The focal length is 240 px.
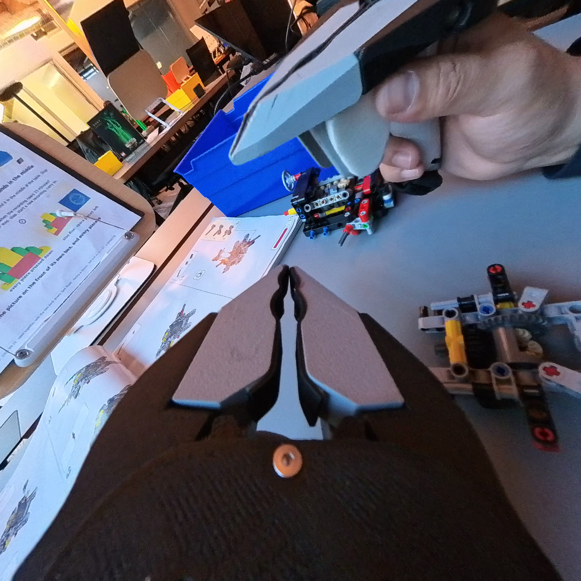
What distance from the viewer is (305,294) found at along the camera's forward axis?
106 mm

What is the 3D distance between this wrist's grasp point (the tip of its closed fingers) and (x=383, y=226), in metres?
0.126

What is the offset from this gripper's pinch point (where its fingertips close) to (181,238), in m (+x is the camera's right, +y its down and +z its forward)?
(-0.209, -0.085, 0.316)

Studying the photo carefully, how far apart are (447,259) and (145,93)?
2041mm

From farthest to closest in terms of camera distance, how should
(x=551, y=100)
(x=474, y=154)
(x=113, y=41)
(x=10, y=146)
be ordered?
(x=113, y=41), (x=10, y=146), (x=474, y=154), (x=551, y=100)

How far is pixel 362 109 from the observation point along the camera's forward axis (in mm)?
117

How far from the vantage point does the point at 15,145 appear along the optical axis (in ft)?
1.113

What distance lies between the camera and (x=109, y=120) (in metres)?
1.467

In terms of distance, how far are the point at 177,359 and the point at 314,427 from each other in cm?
11.9

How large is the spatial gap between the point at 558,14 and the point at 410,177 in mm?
489

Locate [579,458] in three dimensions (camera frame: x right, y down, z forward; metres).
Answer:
(0.121, 0.070, 0.102)

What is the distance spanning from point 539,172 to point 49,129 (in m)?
6.274

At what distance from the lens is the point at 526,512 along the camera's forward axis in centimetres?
10.1

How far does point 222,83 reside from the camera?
5.617 ft

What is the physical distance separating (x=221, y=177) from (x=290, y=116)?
26.2cm

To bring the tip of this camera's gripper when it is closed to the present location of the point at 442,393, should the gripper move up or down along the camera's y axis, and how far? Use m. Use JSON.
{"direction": "down", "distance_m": 0.043}

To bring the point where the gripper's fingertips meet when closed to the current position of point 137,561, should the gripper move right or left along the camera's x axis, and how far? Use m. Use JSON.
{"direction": "left", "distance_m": 0.024}

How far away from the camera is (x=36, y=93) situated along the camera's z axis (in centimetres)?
423.7

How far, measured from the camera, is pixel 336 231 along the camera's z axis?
0.259 m

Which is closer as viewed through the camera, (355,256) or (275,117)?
(275,117)

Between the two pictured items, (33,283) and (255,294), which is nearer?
(255,294)

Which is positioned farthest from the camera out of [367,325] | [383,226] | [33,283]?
[33,283]

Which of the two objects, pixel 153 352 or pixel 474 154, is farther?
pixel 153 352

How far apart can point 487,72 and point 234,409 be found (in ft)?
0.562

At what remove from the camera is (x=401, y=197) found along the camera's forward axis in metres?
0.240

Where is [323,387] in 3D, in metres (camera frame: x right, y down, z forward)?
(0.009, 0.027, 0.068)

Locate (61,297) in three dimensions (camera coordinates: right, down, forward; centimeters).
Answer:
(-30.1, 0.9, 32.1)
